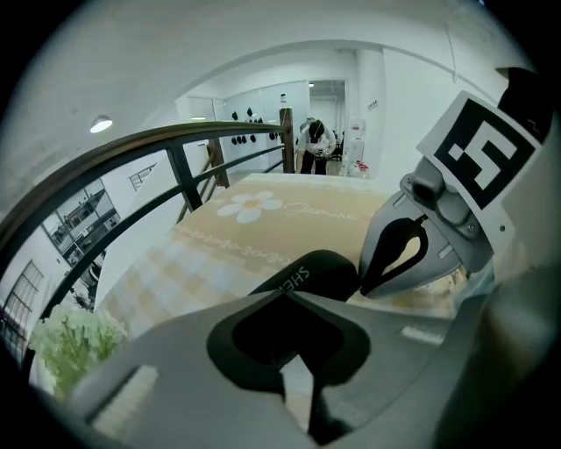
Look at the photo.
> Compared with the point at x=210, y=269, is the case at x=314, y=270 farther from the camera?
no
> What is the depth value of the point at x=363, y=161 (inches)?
about 79.9 in
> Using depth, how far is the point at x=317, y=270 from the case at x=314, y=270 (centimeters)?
about 0.4 cm
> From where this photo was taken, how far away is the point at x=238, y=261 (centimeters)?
about 20.1 cm
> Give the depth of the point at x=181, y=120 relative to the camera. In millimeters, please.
about 2026 mm
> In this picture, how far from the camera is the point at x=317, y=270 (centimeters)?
about 12.7 cm
